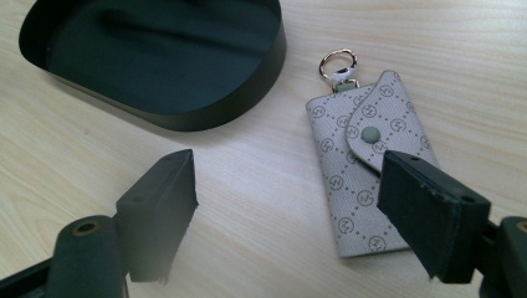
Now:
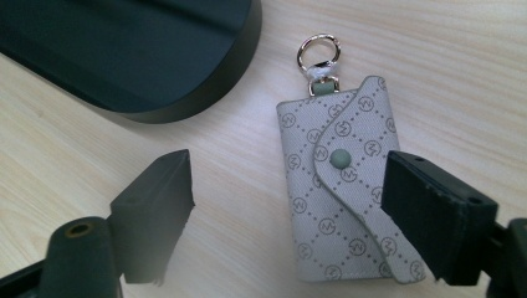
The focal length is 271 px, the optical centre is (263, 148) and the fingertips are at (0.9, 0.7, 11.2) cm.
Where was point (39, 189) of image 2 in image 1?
[78, 198]
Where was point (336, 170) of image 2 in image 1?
[368, 145]
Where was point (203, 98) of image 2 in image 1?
[236, 105]
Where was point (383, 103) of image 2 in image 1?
[401, 91]
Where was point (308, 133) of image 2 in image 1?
[338, 119]
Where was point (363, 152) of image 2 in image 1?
[390, 128]
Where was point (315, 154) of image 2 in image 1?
[347, 133]
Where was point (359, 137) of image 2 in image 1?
[385, 117]
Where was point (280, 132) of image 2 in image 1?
[310, 127]
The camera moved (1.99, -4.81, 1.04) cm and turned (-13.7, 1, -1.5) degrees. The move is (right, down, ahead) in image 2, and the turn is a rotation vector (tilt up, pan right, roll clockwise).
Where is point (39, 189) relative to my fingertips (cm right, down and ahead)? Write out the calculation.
Same point in image 1: (78, 198)
Lens distortion: small
Without the rotation = (78, 198) rotated by (13.7, -1, 1.5) degrees = (73, 128)
Parallax in y = 128 - 189 = -61 px
Pixels from centre = 128 - 148 = -20 px
Depth = (focal length * move down - pixels from centre * move ahead) / parallax = (271 * (-4.81) - (-20) * 1.04) / (-61) = (-1303.51 - (-20.8)) / (-61) = -1282.71 / (-61) = 21.0 cm
Right of the camera = (x - centre x) * depth / focal length = (39 - 263) * 21.0 / 271 = -17.4 cm
Down from the camera = (y - centre y) * depth / focal length = (189 - 148) * 21.0 / 271 = 3.2 cm
From the fingertips = (right, down, depth) - fingertips = (-17.4, 3.2, 21.0) - (0.9, 0.7, 11.2) = (-18.3, 2.5, 9.8) cm
Between the fingers? no
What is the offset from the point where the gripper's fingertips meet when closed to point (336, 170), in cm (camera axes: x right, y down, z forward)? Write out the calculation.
Same point in image 1: (368, 145)
Lens distortion: small
Without the rotation = (368, 145) rotated by (13.7, -1, 1.5) degrees = (367, 82)
Parallax in y = 82 - 170 = -88 px
Pixels from centre = 82 - 148 = -66 px
Depth = (focal length * move down - pixels from centre * move ahead) / parallax = (271 * (-4.81) - (-66) * 1.04) / (-88) = (-1303.51 - (-68.64)) / (-88) = -1234.87 / (-88) = 14.0 cm
Right of the camera = (x - centre x) * depth / focal length = (336 - 263) * 14.0 / 271 = 3.8 cm
Down from the camera = (y - centre y) * depth / focal length = (170 - 148) * 14.0 / 271 = 1.1 cm
From the fingertips = (right, down, depth) - fingertips = (3.8, 1.1, 14.0) - (0.9, 0.7, 11.2) = (2.9, 0.4, 2.8) cm
Between the fingers? no
